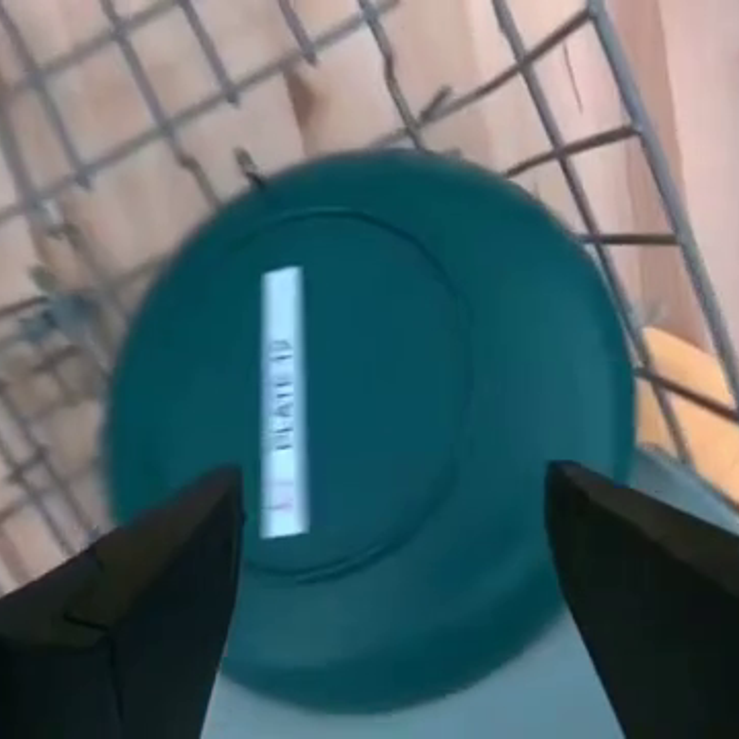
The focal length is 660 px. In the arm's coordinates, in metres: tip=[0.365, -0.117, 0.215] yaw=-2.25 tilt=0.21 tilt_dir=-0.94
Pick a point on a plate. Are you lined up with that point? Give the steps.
Plate: pixel (368, 452)
Going straight down, the gripper lands at: (349, 387)
Gap right in the image ≈ 0.004 m
Gap up in the image ≈ -0.018 m
Image right, in the arm's axes = (cos(yaw), sin(yaw)) = (cos(-2.25), sin(-2.25)) = (-0.628, -0.778)
Image up, in the arm's axes = (-sin(yaw), cos(yaw)) = (0.778, -0.628)
Move = gap right × image right + gap up × image up = 0.004 × (-0.628, -0.778) + (-0.018) × (0.778, -0.628) = (-0.017, 0.008) m
Target = tip + move = (0.365, -0.117) + (-0.017, 0.008) = (0.348, -0.109) m
Distance to move = √((-0.017)² + 0.008²) = 0.019 m
Lined up (within 0.02 m)? 0.019 < 0.02, so yes
